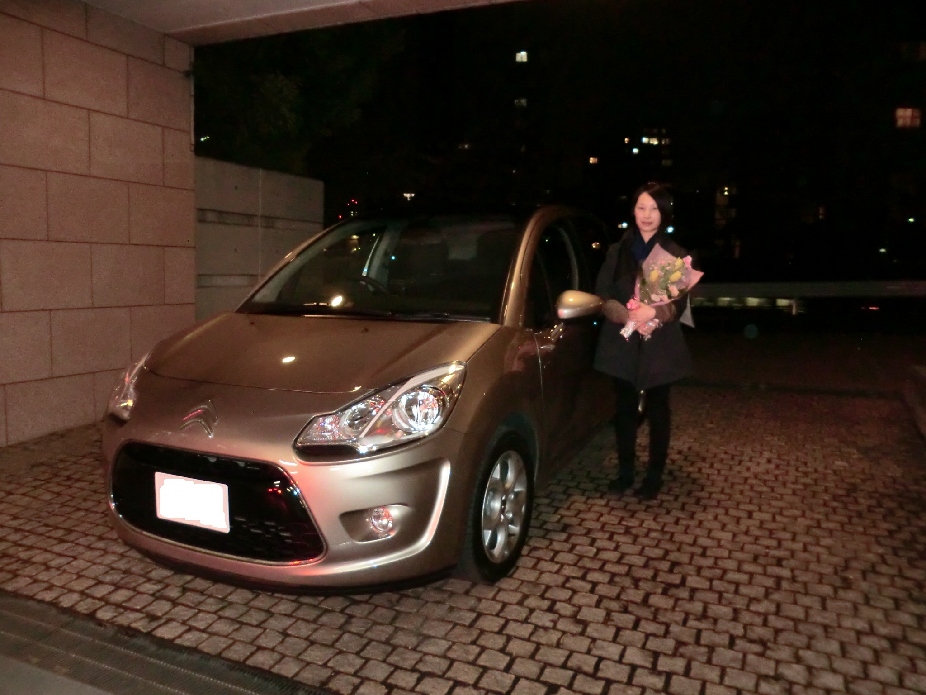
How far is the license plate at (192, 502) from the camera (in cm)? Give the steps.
Endpoints: (155, 495), (228, 509)
Physical span ≈ 25.1 cm
Apparent span = √((228 - 155)² + (509 - 495)²) = 74 px
Focal length ≈ 720 px
Depth = focal length · physical span / apparent span = 720 · 25.1 / 74 = 244.2 cm
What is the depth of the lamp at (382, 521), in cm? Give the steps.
Endpoints: (381, 506), (381, 536)
Physical span ≈ 9.8 cm
Apparent span = 536 - 506 = 30 px
Depth = focal length · physical span / apparent span = 720 · 9.8 / 30 = 235.2 cm
